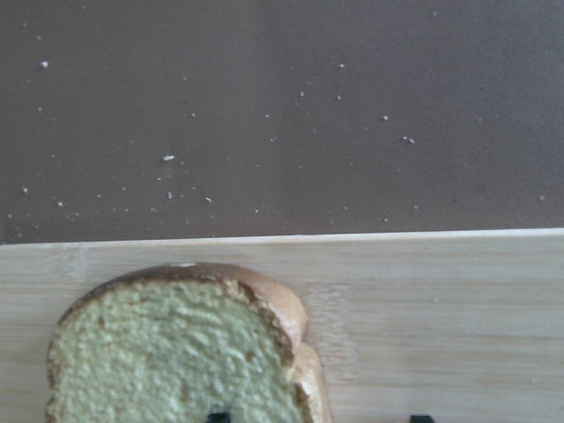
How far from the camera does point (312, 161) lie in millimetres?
169

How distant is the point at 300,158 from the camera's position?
0.559 feet

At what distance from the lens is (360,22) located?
6.47 inches

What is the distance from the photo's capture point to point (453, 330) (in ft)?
0.468

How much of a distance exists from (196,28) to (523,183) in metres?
0.149

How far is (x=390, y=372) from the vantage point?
0.147 meters

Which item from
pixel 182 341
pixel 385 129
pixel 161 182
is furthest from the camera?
pixel 161 182

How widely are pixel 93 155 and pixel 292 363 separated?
0.133 meters

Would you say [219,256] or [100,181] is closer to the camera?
[219,256]

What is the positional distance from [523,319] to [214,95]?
0.148 metres

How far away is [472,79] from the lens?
155 millimetres

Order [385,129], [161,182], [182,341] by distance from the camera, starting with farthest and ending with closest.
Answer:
[161,182]
[385,129]
[182,341]

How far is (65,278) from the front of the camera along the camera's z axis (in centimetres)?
17.9

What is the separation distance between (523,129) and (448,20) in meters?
0.051

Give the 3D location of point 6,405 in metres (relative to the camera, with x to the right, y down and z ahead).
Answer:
(-0.127, 0.090, 0.186)

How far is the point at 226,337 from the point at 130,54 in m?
0.136

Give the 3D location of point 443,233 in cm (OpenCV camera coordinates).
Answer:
(5.7, 0.8, 14.5)

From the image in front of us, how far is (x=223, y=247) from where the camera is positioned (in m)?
0.163

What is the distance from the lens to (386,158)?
16.3 cm

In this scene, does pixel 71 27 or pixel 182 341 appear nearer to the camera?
pixel 182 341

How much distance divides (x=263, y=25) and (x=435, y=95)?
0.252 ft

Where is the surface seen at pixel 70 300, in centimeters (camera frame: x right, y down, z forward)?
(-9.3, 3.9, 17.8)

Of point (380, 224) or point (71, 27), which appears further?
point (71, 27)
